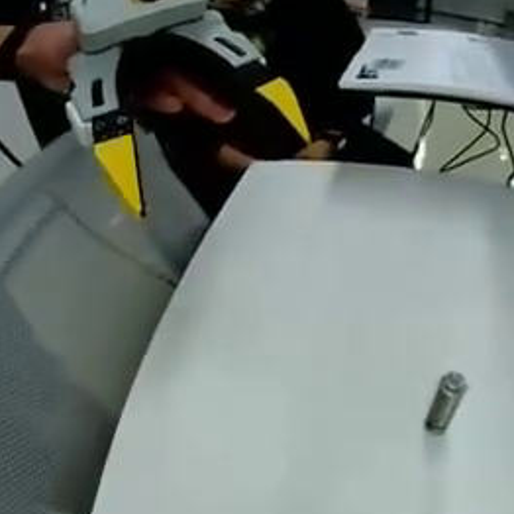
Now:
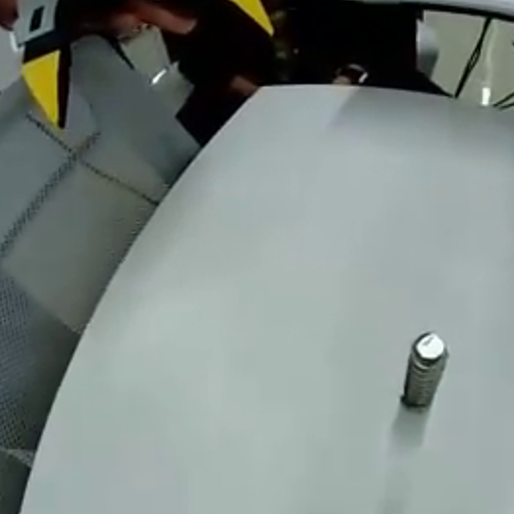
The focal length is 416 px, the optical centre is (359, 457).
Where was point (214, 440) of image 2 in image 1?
[275, 471]
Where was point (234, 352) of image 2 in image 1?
[281, 398]
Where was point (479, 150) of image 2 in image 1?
[452, 216]
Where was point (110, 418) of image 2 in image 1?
[170, 460]
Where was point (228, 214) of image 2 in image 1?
[251, 281]
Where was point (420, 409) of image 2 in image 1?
[441, 430]
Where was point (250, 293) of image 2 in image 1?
[285, 349]
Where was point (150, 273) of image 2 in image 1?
[187, 332]
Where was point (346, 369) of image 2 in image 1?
[377, 407]
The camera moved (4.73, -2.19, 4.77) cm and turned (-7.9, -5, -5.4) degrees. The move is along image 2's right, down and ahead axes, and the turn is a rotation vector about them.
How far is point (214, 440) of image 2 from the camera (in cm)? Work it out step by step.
Same point in image 1: (275, 471)
Lens distortion: too large to triangulate
Depth by eye: about 21.0 cm
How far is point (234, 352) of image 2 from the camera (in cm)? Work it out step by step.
Same point in image 1: (281, 398)
Lens distortion: too large to triangulate
Depth by eye: about 22.3 cm
